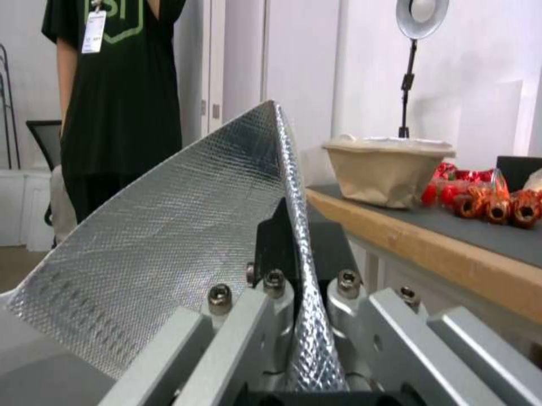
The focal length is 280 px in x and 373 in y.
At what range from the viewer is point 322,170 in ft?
1.78

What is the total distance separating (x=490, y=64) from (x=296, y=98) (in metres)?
0.80

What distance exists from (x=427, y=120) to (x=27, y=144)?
3254 millimetres

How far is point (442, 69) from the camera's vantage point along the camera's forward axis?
0.93 m

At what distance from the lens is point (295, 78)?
138.4 centimetres

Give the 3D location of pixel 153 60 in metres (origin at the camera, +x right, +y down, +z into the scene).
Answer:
(-0.405, -0.384, 0.944)

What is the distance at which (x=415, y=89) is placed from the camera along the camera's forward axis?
1026mm

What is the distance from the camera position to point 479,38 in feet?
2.68

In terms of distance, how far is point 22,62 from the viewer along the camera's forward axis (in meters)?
2.52

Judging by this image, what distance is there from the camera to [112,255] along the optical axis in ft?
0.59

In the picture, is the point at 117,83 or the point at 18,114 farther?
the point at 18,114

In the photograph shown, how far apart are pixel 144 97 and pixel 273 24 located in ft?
2.32

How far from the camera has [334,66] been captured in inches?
57.32

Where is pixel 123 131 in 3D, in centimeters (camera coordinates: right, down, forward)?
(-49.1, -19.2, 91.3)

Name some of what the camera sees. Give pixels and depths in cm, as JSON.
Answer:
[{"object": "foil", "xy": [186, 225], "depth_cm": 18.9}]

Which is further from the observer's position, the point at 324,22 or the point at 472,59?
the point at 324,22

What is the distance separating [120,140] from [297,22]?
0.94 metres

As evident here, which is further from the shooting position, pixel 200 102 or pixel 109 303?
pixel 200 102
